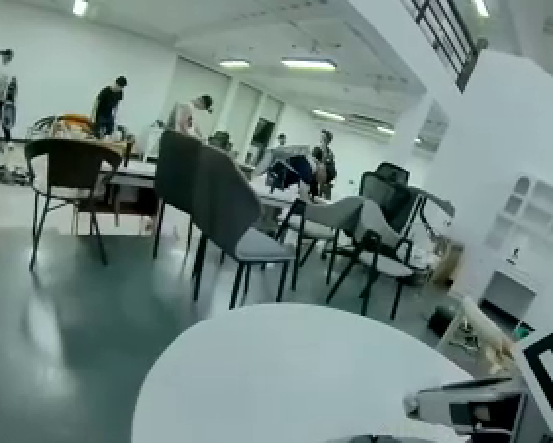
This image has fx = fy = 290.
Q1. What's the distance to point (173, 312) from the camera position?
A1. 1.58 meters

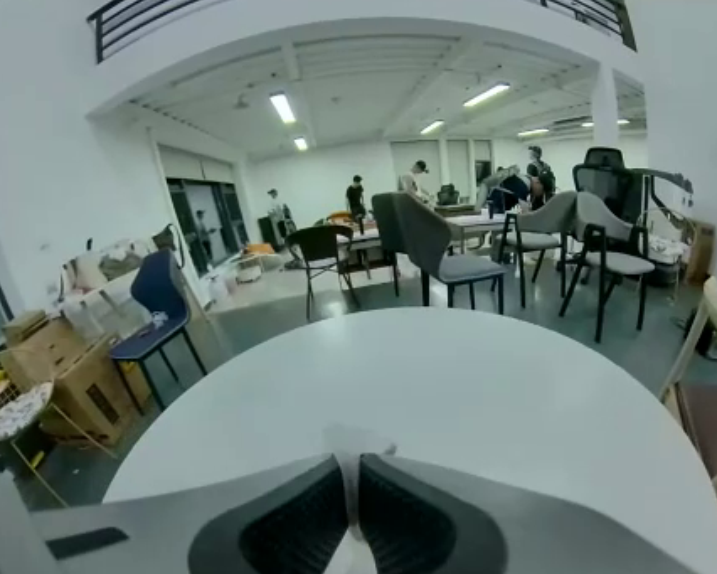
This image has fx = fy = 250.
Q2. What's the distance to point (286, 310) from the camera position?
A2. 2.36 meters

